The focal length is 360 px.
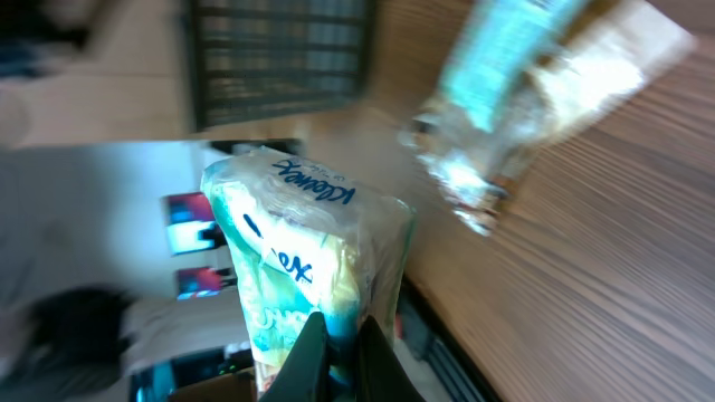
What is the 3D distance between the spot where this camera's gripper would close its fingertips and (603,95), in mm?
251

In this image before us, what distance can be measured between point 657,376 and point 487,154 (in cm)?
19.9

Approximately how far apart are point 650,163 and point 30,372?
0.523 m

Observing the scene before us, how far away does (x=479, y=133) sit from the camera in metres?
0.324

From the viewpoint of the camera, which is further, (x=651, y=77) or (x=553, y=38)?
(x=553, y=38)

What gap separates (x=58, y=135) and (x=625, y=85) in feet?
2.861

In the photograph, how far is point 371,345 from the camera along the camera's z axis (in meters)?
0.074

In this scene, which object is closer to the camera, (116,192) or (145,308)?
(145,308)

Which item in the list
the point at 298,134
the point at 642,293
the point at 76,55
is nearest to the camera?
the point at 642,293

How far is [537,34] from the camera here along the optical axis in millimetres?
258

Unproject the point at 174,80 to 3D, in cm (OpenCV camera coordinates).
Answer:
(-36.5, -24.1, 73.3)

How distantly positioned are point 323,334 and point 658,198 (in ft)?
0.844

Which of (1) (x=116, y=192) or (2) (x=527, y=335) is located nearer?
(2) (x=527, y=335)

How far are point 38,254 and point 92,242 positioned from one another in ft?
1.406

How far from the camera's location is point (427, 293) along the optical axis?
49.6 cm

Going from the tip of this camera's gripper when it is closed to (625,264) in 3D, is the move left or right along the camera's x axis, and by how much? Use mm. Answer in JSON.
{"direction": "right", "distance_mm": 193}

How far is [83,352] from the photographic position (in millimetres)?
337

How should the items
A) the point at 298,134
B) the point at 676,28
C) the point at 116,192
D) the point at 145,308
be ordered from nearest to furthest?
the point at 676,28 → the point at 145,308 → the point at 298,134 → the point at 116,192

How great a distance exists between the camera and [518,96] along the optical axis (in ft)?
0.927

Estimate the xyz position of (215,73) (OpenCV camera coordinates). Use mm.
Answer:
(-175, -159, 454)

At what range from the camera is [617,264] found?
0.854 ft

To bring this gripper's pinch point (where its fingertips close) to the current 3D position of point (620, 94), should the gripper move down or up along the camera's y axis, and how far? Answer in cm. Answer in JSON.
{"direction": "up", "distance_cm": 10.5}

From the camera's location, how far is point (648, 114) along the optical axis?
0.234 meters

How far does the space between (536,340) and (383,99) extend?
38.3cm

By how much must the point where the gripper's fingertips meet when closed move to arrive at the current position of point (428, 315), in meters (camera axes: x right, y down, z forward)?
(0.099, 0.120, 0.385)

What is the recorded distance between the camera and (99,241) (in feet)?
11.841

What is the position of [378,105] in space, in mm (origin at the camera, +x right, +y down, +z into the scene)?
(38, -149, 576)
